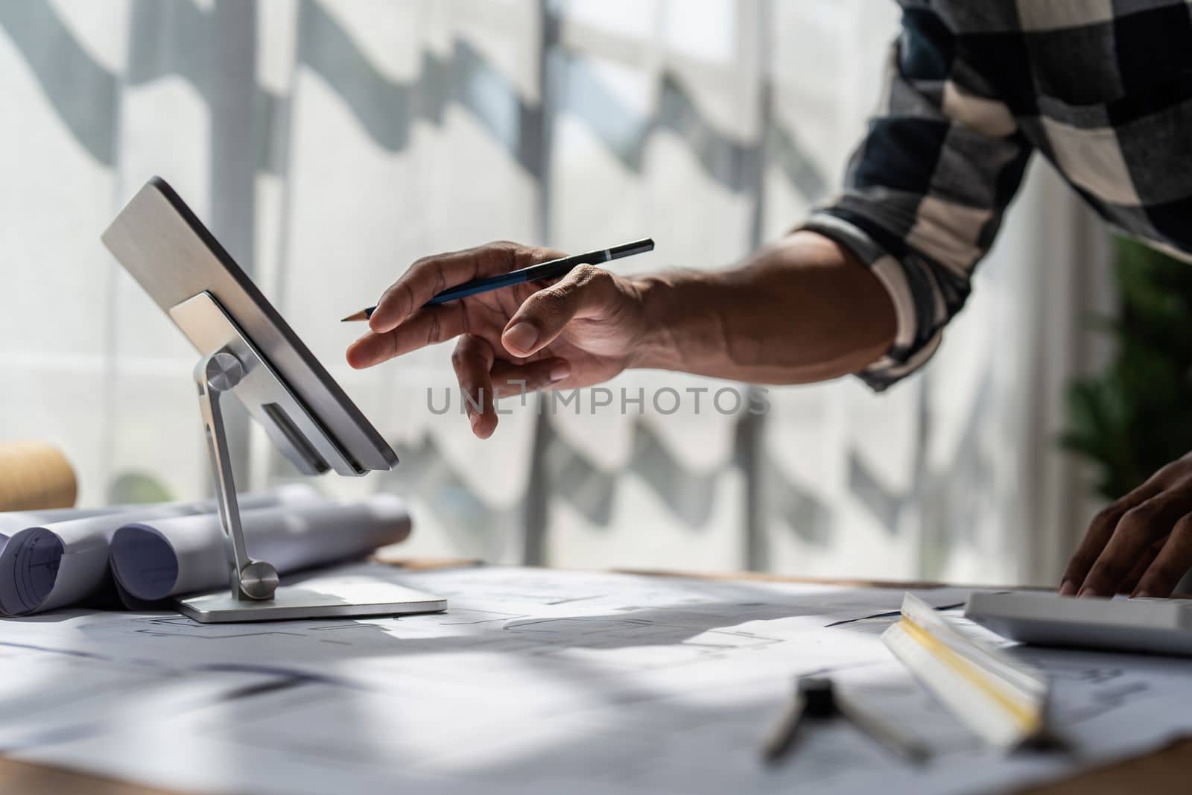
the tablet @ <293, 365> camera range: 32.9 inches
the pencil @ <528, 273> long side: 6.9 inches
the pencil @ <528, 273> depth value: 36.1 inches
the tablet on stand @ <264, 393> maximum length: 9.4 inches
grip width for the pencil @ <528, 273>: 0.3 inches
